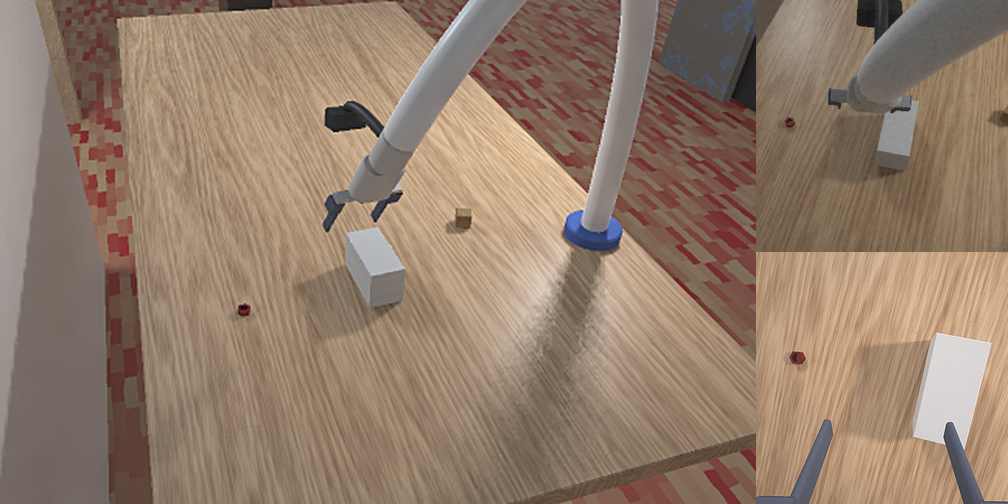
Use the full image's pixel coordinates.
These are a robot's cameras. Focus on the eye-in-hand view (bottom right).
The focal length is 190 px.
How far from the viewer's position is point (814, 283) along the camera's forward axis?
25.3 cm

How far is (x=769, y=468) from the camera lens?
0.931 feet

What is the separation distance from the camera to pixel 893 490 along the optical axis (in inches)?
10.10

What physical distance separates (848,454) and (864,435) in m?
0.04

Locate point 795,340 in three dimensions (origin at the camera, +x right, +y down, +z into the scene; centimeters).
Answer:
(-11.6, -5.0, 26.3)

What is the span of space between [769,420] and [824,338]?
0.463 ft

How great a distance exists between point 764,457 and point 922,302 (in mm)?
304

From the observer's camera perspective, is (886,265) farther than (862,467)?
No

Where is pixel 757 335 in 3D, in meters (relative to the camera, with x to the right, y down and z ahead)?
(-0.171, -0.058, 0.271)

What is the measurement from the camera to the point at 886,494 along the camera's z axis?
0.26 metres

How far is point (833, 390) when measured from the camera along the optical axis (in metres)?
0.26

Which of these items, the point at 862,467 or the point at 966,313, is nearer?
the point at 966,313

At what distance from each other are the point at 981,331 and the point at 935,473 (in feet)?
0.61

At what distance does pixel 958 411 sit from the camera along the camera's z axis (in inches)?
7.07

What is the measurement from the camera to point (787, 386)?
0.885ft

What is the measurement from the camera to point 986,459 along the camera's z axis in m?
0.23
